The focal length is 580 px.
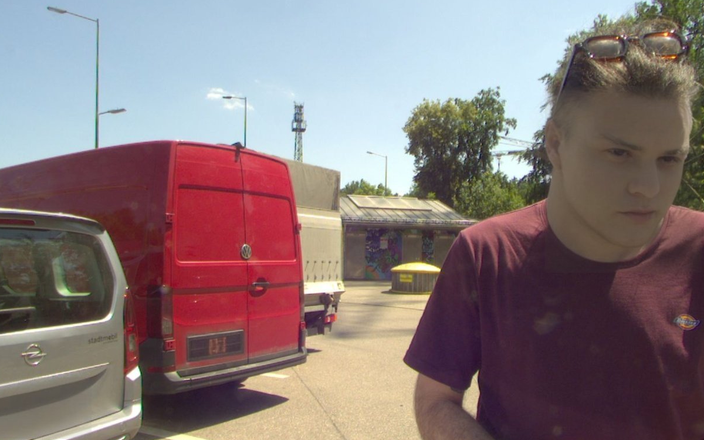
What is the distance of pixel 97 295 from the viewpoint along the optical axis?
3.79 m

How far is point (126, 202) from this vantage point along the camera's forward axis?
5.16 m

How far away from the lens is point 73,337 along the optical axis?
342cm

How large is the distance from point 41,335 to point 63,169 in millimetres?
3100

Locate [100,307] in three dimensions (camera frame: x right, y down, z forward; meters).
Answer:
(-1.73, 0.55, 3.65)

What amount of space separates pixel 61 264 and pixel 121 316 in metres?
0.74

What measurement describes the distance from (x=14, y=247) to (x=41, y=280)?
1.02m

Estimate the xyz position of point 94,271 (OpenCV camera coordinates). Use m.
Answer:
(-1.85, 0.34, 3.84)

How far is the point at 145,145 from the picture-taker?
515cm

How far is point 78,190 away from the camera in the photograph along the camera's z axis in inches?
220

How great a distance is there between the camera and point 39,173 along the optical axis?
6.12 m

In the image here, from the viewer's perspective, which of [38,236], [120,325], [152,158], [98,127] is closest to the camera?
[38,236]

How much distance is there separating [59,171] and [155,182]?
1.66 m

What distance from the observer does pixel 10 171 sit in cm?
655

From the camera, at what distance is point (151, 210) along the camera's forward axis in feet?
16.1

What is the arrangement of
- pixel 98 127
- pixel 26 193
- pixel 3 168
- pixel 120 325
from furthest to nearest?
1. pixel 98 127
2. pixel 3 168
3. pixel 26 193
4. pixel 120 325

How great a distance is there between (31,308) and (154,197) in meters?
1.85

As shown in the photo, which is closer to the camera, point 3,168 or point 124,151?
point 124,151

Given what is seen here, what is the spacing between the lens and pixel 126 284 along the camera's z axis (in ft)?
12.9

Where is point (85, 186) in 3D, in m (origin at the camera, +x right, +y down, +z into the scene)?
(-2.74, -0.31, 5.55)

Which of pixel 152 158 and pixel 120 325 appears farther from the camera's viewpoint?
pixel 152 158

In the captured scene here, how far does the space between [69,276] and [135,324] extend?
25.7 inches
